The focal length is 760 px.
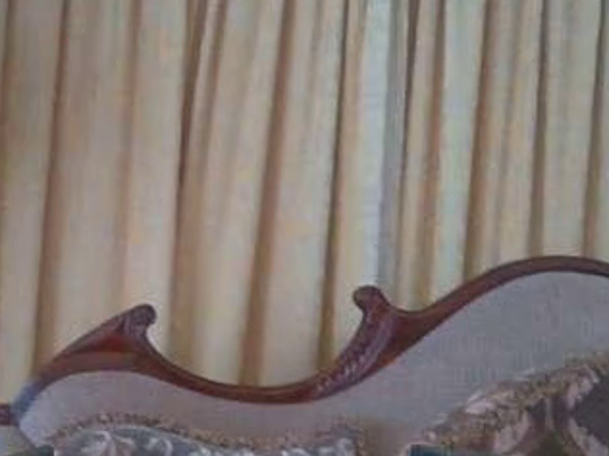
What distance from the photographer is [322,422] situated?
181.1cm

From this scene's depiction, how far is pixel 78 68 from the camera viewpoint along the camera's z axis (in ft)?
7.547

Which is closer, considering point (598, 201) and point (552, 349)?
point (552, 349)

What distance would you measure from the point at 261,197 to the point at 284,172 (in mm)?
111

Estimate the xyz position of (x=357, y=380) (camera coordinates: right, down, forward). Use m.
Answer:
(0.128, 0.380, 1.902)

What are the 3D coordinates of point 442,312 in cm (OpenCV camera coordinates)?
(34.1, 21.7, 197.1)

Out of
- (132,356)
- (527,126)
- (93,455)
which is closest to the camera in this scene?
(93,455)

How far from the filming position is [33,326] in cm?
224.0

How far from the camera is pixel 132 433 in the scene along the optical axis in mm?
1532

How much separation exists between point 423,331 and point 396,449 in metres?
0.330

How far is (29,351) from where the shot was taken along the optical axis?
7.313ft

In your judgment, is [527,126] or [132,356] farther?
[527,126]

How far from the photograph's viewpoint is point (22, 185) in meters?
2.247

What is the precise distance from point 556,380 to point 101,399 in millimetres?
1017

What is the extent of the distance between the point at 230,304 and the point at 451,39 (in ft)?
3.621

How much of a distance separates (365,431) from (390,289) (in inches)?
29.03

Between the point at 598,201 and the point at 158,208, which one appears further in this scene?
the point at 598,201

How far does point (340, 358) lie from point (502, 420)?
1.355 ft

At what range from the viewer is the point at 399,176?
8.252ft

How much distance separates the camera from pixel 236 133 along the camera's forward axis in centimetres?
240.2

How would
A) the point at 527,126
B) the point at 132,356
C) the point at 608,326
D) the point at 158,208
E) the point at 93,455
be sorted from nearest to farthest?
1. the point at 93,455
2. the point at 132,356
3. the point at 608,326
4. the point at 158,208
5. the point at 527,126

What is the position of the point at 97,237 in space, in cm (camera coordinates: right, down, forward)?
(-64.4, 2.9, 230.9)

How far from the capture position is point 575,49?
2670 mm
